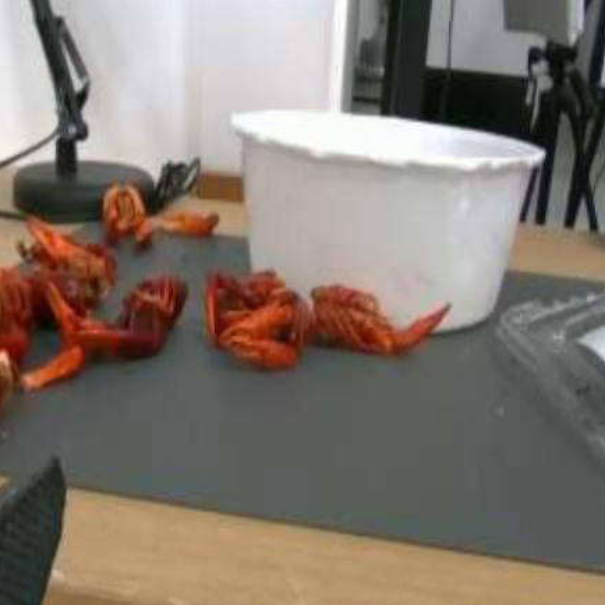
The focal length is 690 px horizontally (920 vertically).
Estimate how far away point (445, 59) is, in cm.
256.7
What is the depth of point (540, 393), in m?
0.389
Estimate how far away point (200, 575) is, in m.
0.243
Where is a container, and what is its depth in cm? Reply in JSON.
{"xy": [395, 209], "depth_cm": 41.0}
